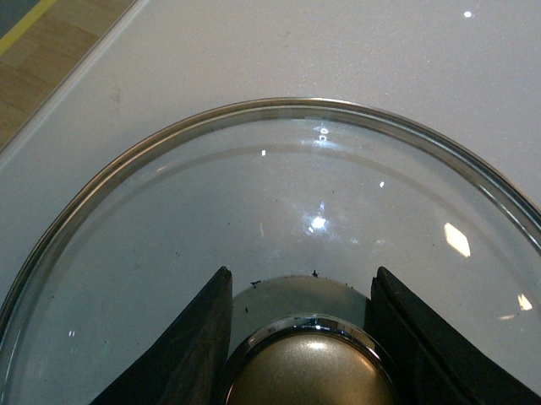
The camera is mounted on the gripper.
**Question:** Compute the depth of pixel (347, 322) in camera coordinates.
**Answer:** 8 centimeters.

**Question:** the camera and pixel (99, 379) less than 7 centimeters apart? True or false?
**Answer:** False.

**Question:** Give me the direct distance from pixel (204, 211) to pixel (182, 72).
**Answer:** 9 centimeters.

**Question:** i need the depth for pixel (382, 149)
**Answer:** 17 centimeters.

**Question:** Checking: how far is pixel (20, 256) from my camera right now?
**Answer:** 16 centimeters.

**Question:** Say which is nearer to the lens: pixel (182, 72) or pixel (165, 133).
**Answer:** Pixel (165, 133).

**Question:** distance from camera to pixel (204, 211)?
**Answer:** 16 centimeters.

